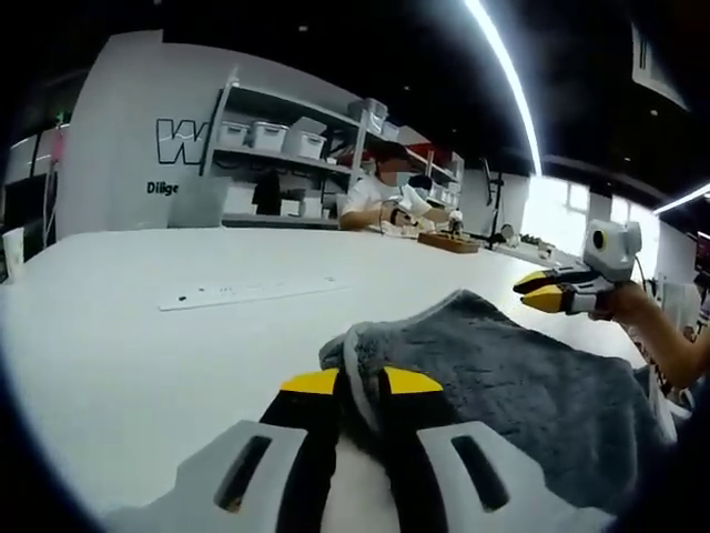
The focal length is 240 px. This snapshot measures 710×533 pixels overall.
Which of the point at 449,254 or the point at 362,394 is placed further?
the point at 449,254

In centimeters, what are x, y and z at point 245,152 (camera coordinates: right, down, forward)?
(-88.8, -88.8, 152.9)

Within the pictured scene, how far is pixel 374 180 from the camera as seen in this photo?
4.737 ft

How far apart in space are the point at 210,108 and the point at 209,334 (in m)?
2.586

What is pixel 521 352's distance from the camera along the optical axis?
17.8cm

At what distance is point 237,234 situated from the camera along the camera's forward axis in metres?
0.623

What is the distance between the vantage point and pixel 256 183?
6.792 ft

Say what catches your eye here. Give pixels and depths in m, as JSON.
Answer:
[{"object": "white table", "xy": [166, 344], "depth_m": 0.137}, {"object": "grey towel", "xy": [521, 376], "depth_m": 0.145}]

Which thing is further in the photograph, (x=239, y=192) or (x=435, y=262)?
(x=239, y=192)

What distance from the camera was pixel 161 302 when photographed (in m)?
0.191

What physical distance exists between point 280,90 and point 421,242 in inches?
97.08

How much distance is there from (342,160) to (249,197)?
137.7 cm

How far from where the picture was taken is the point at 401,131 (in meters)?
3.726

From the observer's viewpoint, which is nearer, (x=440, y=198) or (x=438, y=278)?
(x=438, y=278)

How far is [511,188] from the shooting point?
4.669m

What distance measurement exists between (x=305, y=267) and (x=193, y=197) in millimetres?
1401

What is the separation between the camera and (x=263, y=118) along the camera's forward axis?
1992mm

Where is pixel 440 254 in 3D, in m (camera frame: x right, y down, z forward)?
(0.328, -0.046, 0.903)
